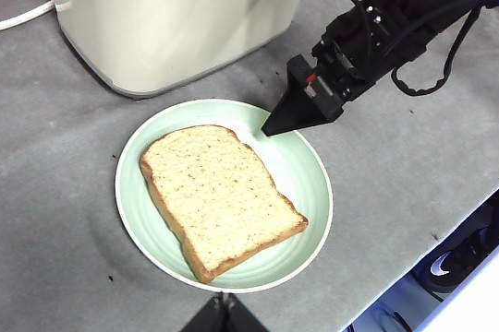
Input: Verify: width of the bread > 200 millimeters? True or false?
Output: false
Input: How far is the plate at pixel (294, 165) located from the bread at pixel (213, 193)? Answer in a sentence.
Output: Measured in 3D, the distance from the plate at pixel (294, 165) to the bread at pixel (213, 193) is 93 millimeters.
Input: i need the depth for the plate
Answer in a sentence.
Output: The plate lies at roughly 418 millimeters from the camera.
